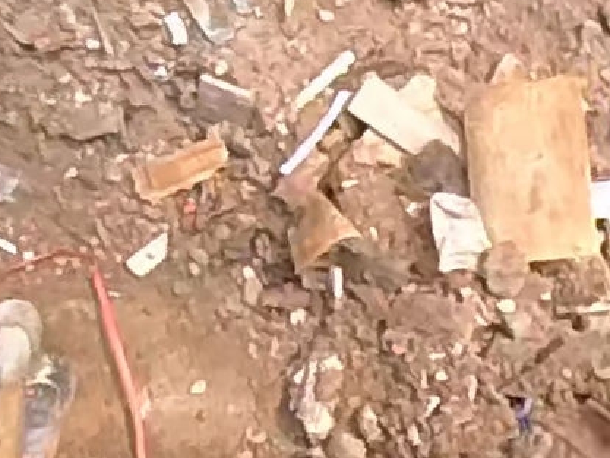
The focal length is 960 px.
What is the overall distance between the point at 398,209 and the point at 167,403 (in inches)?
13.78

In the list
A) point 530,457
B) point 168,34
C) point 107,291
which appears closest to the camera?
point 530,457

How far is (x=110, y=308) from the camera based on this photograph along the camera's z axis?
115.3cm

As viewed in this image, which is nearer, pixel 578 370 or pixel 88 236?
pixel 578 370

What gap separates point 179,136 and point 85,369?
0.954 feet

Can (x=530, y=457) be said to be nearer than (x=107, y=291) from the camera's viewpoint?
Yes

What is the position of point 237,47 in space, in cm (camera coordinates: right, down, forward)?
(-7.5, -20.4, 107.2)

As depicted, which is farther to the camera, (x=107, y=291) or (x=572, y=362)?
(x=107, y=291)

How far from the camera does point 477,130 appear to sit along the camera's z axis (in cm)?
103.6

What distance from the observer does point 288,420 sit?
43.85 inches

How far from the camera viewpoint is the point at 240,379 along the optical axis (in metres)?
1.133

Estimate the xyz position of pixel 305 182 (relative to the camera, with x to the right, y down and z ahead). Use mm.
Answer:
(0, -52, 1068)

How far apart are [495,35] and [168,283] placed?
0.486m

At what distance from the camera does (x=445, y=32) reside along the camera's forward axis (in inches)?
44.22

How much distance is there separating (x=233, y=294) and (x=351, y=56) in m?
0.312

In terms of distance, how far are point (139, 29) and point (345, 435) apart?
48.9 centimetres

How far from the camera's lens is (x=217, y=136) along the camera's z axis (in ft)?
3.665

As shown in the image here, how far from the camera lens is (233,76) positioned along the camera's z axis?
1.085 meters

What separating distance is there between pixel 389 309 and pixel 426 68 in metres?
0.297

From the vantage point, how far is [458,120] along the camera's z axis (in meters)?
1.073

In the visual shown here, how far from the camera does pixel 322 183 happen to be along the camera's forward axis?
1065 millimetres

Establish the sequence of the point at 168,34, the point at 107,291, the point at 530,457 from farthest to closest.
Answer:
the point at 107,291
the point at 168,34
the point at 530,457

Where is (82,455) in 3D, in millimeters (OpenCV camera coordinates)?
(-246, 250, 1109)
